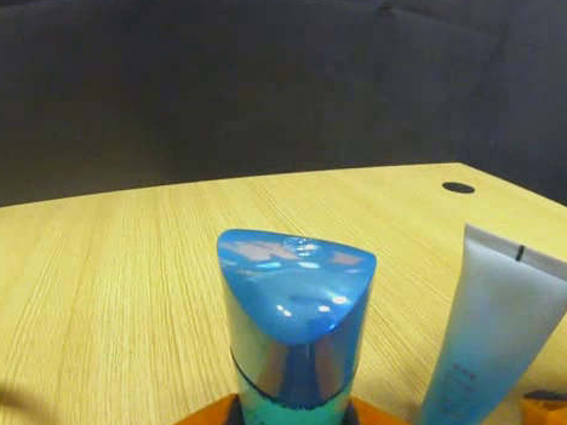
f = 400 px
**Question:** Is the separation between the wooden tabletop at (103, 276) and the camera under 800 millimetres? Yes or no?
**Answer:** Yes

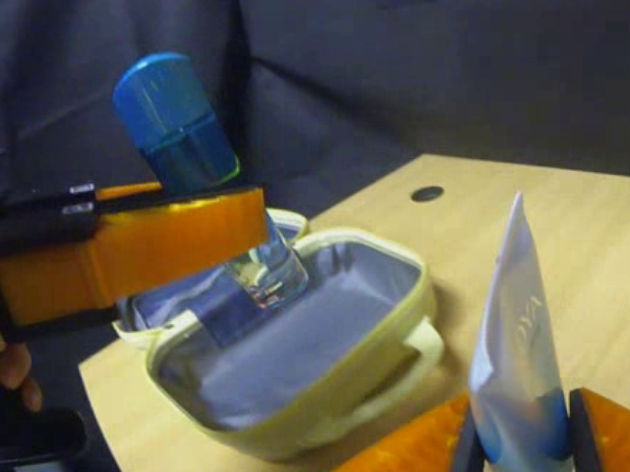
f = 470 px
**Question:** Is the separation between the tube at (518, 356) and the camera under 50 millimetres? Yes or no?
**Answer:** No

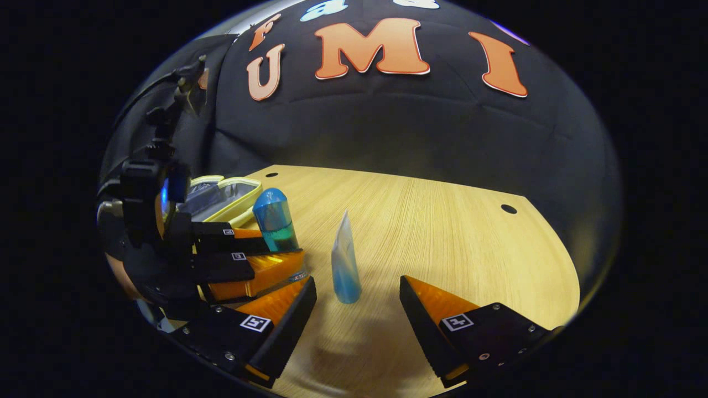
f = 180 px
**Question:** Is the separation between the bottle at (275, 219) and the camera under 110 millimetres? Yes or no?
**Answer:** No

